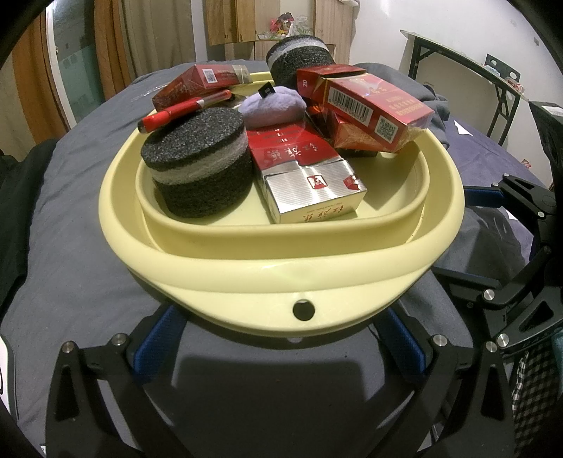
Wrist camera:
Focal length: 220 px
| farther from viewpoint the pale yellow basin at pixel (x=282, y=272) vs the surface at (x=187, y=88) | The surface at (x=187, y=88) |
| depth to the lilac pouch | 14.1 cm |
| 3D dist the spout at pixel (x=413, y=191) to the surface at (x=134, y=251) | Not in view |
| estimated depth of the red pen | 11.1 cm |
